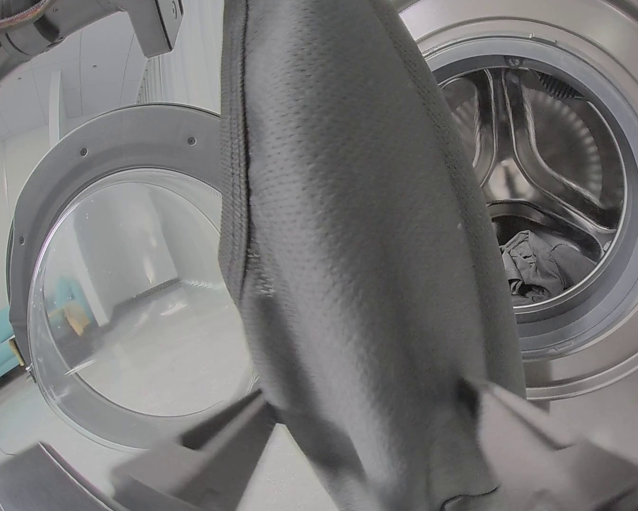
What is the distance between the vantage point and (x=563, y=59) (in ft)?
0.30

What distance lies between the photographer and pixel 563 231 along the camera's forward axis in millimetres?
317

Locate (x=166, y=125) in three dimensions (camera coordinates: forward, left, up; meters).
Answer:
(0.242, 0.177, 0.142)

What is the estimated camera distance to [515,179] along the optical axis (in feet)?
1.15

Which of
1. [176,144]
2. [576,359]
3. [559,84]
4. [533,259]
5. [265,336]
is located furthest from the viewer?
[533,259]

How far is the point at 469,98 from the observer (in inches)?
14.54

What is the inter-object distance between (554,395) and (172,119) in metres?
0.54

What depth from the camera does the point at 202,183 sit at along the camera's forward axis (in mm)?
263

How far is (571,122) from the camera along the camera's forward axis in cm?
24.6

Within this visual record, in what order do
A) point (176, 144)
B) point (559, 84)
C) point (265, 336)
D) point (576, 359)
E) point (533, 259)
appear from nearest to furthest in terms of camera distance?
point (265, 336), point (559, 84), point (576, 359), point (176, 144), point (533, 259)

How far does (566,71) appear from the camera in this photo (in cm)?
9.4

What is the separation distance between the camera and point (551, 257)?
26.0cm

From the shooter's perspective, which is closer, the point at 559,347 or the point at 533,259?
the point at 559,347

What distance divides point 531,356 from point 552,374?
0.122 feet

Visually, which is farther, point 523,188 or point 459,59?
point 523,188

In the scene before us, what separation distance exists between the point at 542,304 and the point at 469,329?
26.4 centimetres

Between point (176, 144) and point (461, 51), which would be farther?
point (176, 144)

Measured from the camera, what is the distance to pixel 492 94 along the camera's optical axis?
1.089ft

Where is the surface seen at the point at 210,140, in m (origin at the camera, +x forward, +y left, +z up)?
(0.259, 0.127, 0.128)

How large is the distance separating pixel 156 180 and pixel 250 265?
0.826 feet

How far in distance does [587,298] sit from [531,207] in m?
0.26

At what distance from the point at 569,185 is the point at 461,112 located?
256 millimetres

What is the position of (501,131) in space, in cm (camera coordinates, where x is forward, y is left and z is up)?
(33.9, -32.7, 23.5)
